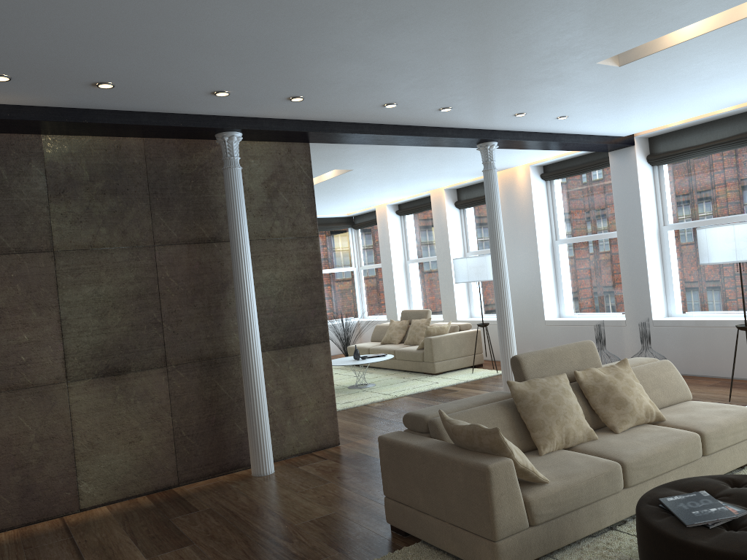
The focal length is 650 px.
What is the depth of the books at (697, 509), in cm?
290.5
